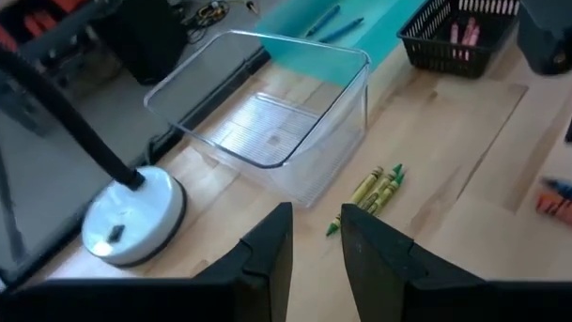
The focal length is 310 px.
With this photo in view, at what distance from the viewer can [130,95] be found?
2.374 m

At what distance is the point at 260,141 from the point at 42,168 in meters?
2.525

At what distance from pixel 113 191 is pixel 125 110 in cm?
213.8

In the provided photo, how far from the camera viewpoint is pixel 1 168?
7.970 ft

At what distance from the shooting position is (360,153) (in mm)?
345

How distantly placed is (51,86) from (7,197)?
2568 millimetres

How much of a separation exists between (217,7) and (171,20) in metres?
0.560

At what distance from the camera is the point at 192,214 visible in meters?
0.370

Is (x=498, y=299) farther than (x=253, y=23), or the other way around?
(x=253, y=23)

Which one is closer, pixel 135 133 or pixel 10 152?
pixel 135 133

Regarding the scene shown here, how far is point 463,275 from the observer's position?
0.060 metres

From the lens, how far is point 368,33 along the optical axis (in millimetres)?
372

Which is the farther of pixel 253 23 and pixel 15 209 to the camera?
pixel 253 23

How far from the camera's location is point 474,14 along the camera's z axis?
1.364 ft

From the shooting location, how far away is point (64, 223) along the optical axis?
418mm

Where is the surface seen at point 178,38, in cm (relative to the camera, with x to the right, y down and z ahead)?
(-89.0, -102.2, 253.5)

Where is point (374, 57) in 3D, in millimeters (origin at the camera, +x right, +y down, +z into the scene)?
(119, -139, 408)

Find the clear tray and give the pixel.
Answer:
[268,123]
